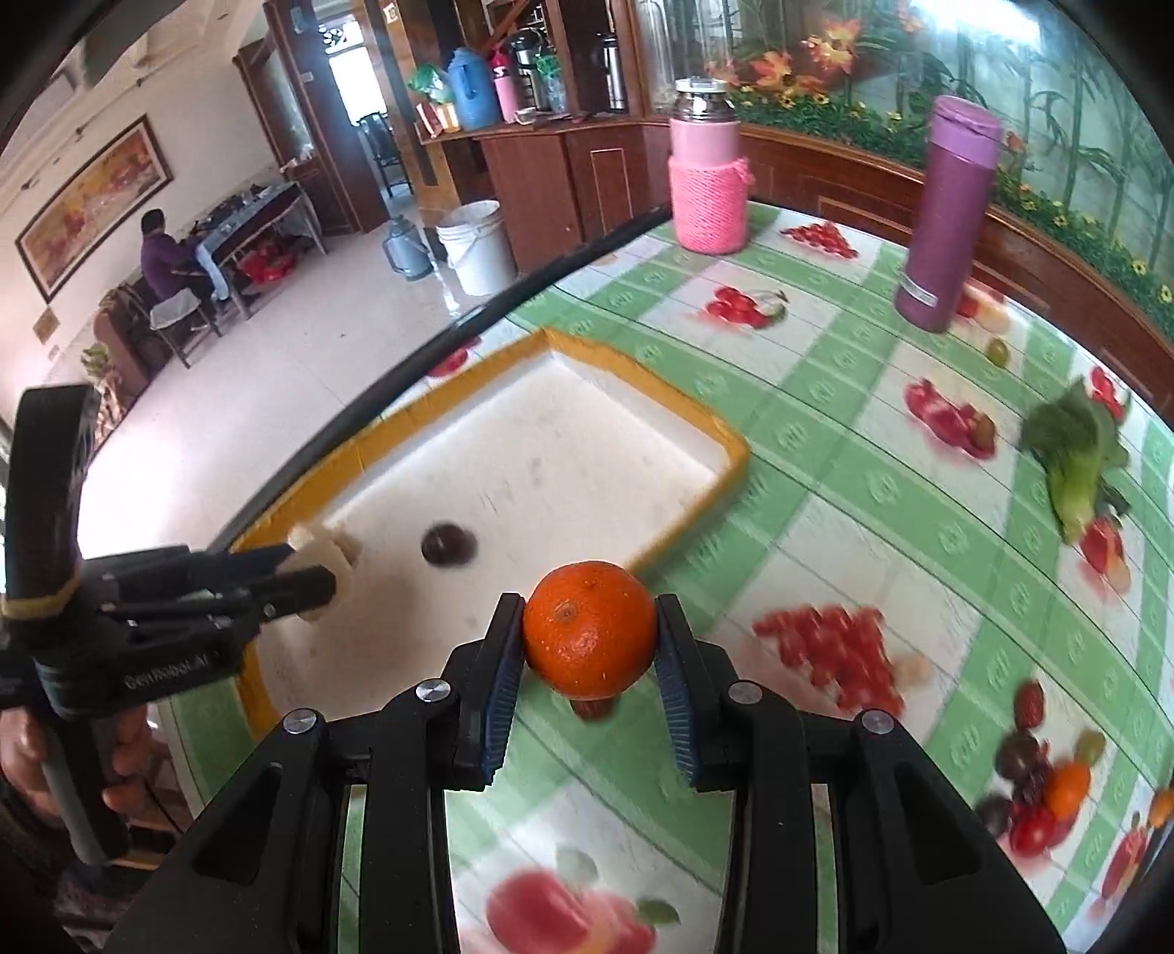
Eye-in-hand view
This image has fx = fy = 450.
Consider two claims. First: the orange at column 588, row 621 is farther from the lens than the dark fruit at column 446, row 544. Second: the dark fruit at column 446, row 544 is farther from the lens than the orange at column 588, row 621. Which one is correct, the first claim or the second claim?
the second claim

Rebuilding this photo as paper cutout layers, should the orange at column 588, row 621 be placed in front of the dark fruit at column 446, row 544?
yes

